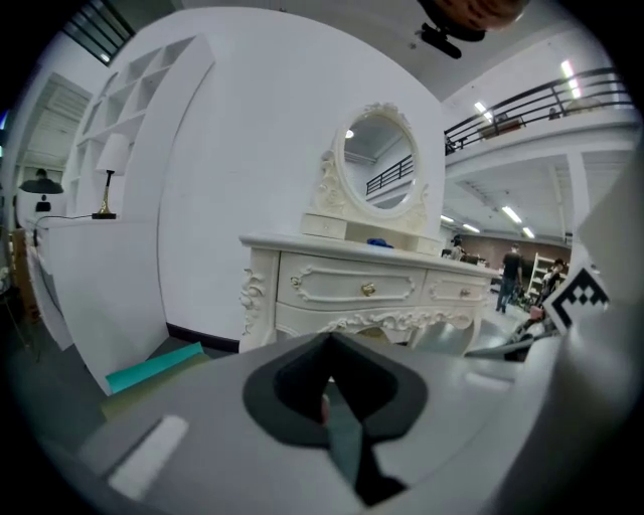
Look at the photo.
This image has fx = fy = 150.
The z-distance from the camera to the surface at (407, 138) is 685 mm.
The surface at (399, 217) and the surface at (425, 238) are 167 mm apart.
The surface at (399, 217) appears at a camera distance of 727 mm.
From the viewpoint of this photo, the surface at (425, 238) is 653 mm away.
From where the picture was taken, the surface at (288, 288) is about 316 mm away.
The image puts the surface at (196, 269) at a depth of 629 mm.
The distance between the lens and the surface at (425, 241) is 655 mm.
